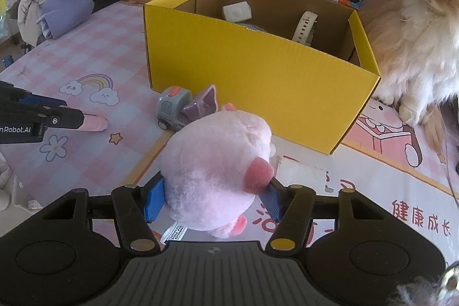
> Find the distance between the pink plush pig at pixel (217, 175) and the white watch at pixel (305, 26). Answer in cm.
29.0 cm
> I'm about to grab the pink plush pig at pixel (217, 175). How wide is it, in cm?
5.8 cm
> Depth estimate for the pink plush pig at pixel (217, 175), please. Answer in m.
0.115 m
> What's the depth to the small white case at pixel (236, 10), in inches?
13.3 in
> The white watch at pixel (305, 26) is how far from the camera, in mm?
314 mm
